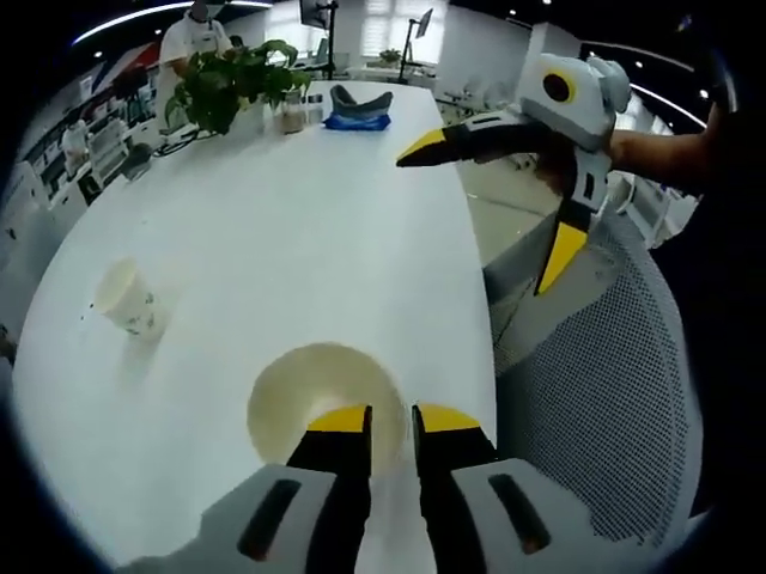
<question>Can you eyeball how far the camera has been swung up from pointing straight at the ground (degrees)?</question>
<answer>37</answer>
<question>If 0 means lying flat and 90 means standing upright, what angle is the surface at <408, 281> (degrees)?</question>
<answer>0</answer>
